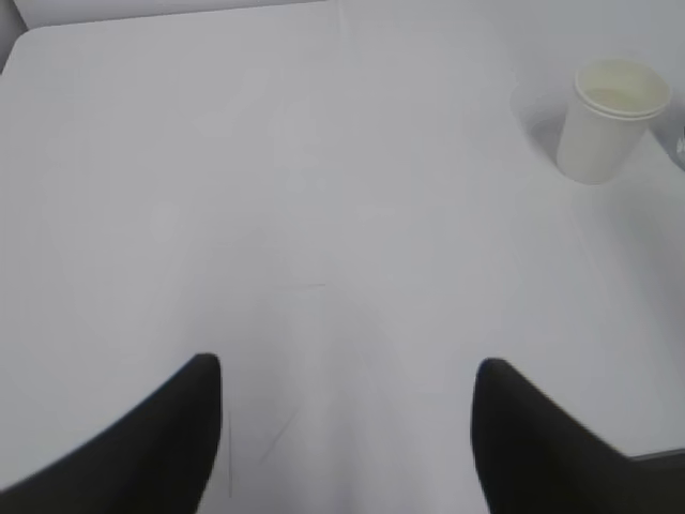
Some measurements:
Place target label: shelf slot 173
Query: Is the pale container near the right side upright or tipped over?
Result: Upright
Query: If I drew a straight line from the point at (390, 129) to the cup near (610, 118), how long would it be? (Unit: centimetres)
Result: 19.1 cm
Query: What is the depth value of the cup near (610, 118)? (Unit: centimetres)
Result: 40.0 cm
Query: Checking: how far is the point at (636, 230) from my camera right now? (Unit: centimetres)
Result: 42.7 cm
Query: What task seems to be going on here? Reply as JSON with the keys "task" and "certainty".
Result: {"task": "possibly reaching for the pale cup on the table", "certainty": "low"}
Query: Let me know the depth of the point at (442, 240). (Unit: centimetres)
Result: 42.6 cm
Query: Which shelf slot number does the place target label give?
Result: The label gives shelf slot 173.
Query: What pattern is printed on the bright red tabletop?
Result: The tabletop is not bright red but a plain whitish grey, with no printed pattern, only a few faint lines.
